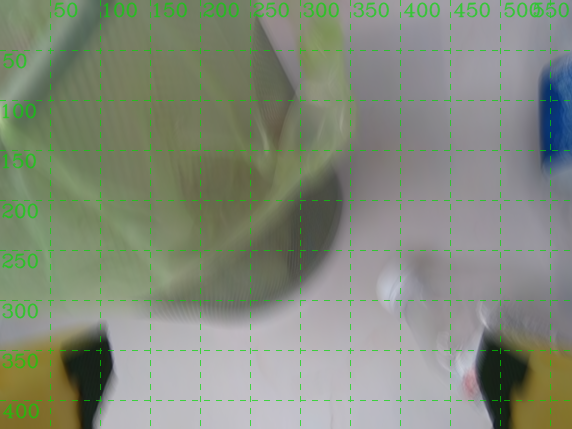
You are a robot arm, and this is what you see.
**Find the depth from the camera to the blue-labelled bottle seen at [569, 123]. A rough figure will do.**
Approximately 25 cm.

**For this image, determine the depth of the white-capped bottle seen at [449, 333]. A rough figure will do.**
Approximately 23 cm.

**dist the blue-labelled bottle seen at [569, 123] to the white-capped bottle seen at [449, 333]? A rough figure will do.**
Approximately 17 cm.

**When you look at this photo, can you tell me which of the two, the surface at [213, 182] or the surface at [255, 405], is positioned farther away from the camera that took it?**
The surface at [255, 405].

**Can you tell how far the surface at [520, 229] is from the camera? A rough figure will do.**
Approximately 29 cm.

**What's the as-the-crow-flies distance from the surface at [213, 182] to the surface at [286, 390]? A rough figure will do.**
Approximately 22 cm.

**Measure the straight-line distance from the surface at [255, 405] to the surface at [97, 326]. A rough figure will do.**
Approximately 22 cm.

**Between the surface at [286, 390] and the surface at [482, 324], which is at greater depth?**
The surface at [286, 390].

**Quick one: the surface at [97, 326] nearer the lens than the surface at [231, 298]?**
No.

